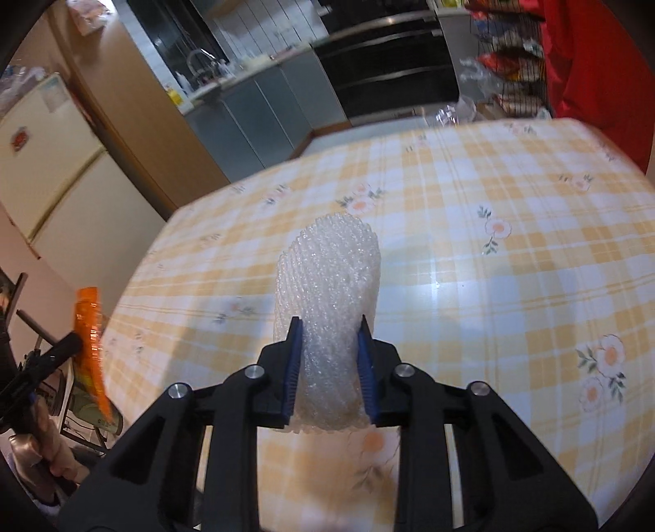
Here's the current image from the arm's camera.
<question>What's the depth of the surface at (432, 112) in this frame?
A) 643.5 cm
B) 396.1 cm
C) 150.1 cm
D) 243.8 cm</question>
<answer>C)</answer>
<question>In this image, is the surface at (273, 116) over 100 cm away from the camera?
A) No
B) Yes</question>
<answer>B)</answer>
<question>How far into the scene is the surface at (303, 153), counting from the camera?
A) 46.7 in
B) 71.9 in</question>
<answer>B)</answer>
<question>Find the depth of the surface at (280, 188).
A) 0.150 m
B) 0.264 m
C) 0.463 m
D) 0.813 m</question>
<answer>C)</answer>
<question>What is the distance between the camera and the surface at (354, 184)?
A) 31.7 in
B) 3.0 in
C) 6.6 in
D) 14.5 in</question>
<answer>D)</answer>
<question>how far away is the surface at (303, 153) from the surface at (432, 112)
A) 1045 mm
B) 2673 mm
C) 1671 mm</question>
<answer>A)</answer>
